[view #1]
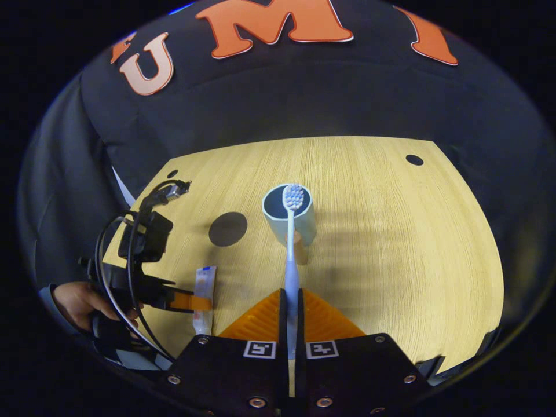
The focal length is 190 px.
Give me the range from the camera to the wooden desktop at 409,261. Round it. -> 24 cm
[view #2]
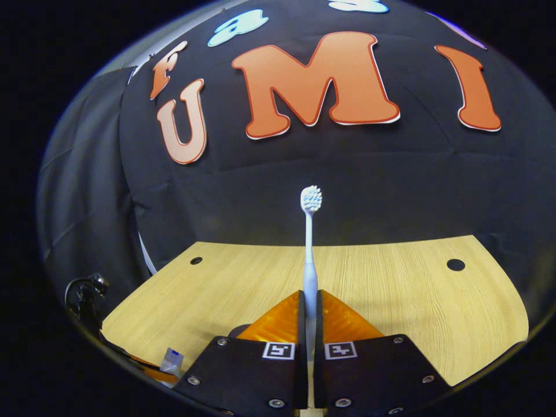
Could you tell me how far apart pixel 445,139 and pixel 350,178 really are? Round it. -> 25 cm
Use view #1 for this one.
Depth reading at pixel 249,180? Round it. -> 49 cm
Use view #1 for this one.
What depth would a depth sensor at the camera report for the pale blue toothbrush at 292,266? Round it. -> 15 cm
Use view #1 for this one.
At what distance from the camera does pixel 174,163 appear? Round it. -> 73 cm
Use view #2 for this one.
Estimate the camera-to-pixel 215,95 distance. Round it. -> 40 cm
